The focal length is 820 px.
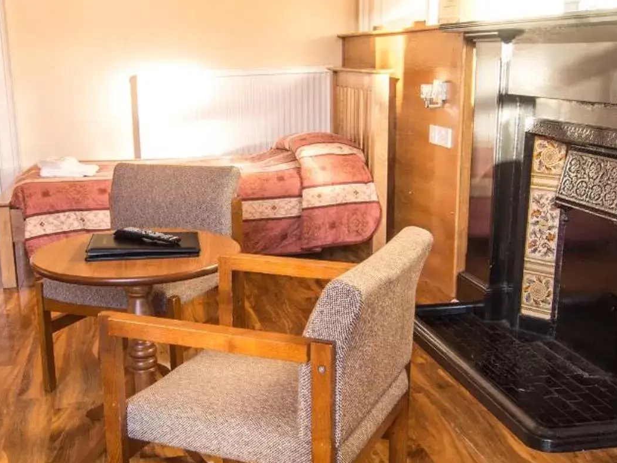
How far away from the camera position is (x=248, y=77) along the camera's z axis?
5.80 m

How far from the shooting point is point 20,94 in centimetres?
544

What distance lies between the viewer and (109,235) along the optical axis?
275 cm

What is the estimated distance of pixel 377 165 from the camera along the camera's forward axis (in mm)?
4703

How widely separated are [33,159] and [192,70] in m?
1.27

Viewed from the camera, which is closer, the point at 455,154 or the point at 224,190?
the point at 224,190

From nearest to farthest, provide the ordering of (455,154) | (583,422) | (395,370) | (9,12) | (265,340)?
1. (265,340)
2. (395,370)
3. (583,422)
4. (455,154)
5. (9,12)

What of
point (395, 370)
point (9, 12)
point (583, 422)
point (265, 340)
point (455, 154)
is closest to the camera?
point (265, 340)

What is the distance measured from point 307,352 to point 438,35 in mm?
2926

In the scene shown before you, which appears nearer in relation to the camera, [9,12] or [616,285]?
[616,285]

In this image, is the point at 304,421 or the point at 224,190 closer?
the point at 304,421

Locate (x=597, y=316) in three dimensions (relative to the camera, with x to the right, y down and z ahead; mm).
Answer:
(1043, 315, 3127)

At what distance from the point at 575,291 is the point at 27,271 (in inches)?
112

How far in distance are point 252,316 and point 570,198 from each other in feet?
4.75

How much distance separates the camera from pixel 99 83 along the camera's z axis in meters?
5.60

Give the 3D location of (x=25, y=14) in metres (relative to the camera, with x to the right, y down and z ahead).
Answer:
(-1.90, -1.45, 5.37)

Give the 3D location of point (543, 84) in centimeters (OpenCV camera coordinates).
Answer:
(87, -55, 324)

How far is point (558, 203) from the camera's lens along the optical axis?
3.30 m

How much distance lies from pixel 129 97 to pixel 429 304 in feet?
9.45

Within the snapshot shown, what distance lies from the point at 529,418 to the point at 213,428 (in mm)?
1328

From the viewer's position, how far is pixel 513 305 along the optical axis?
11.8ft

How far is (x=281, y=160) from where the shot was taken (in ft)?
16.2

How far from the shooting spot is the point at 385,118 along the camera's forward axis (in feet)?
15.1
